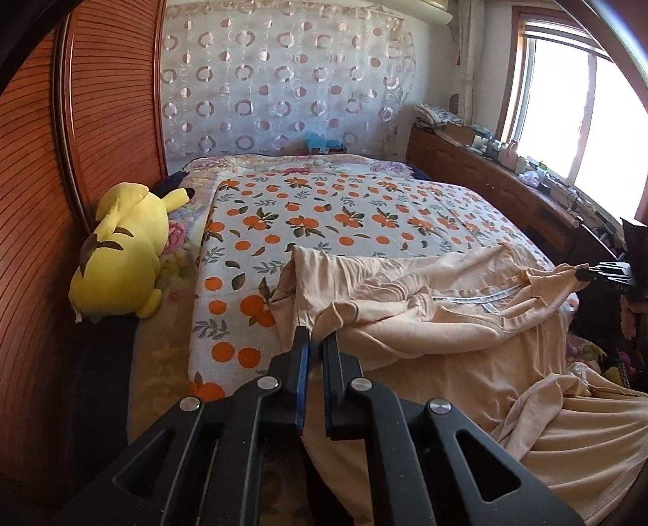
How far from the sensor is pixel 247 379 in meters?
0.181

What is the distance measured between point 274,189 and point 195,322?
0.302 metres

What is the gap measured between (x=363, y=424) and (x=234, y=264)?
25.4 cm

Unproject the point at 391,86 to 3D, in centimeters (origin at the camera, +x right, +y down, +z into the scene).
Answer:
(61.4, -160.6, 183.3)

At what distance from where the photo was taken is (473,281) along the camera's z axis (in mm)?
286

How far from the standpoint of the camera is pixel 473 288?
27.4cm

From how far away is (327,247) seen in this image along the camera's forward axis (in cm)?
32.1

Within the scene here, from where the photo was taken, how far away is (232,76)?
1512mm

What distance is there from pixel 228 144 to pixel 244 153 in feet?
0.543

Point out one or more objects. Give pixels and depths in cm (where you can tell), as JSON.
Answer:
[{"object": "bed", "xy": [345, 214], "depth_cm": 39.4}, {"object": "shirt", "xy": [427, 325]}]

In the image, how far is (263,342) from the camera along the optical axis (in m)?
0.212

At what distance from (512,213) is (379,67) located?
64.04 inches

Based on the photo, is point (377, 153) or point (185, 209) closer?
point (185, 209)

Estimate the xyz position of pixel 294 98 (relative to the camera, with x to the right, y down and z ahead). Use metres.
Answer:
(-0.234, -1.375, 1.785)

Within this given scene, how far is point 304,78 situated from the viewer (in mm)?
1687

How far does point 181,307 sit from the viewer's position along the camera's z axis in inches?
20.18

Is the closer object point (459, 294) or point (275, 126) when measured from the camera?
point (459, 294)

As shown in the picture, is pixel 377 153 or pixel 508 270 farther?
pixel 377 153
